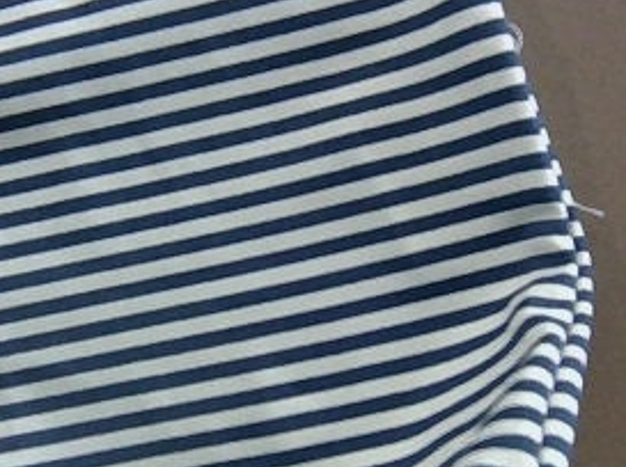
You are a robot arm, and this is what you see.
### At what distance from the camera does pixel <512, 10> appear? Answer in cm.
20.5 centimetres

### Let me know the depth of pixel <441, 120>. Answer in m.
0.203 metres

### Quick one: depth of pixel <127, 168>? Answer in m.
0.212 metres

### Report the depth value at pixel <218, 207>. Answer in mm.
208 millimetres

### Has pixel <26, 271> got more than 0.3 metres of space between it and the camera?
No

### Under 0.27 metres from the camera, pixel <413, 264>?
Yes

